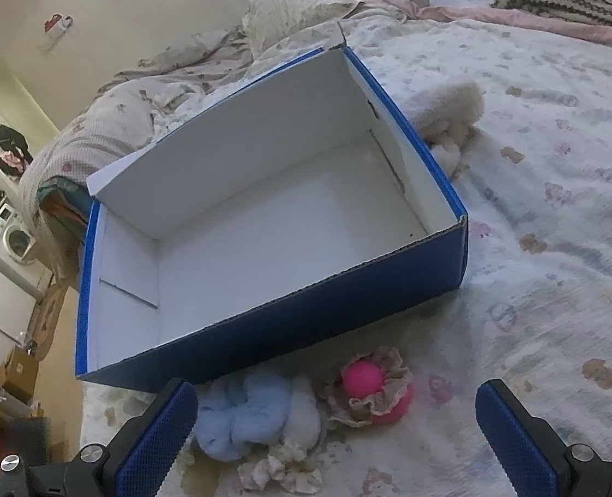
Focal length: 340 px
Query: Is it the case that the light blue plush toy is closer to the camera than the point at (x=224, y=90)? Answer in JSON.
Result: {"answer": true}
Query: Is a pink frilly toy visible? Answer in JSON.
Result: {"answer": true}
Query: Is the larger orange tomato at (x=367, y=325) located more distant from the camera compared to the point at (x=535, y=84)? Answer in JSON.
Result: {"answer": null}
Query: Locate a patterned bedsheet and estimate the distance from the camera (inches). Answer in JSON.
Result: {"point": [587, 237], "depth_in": 8.6}
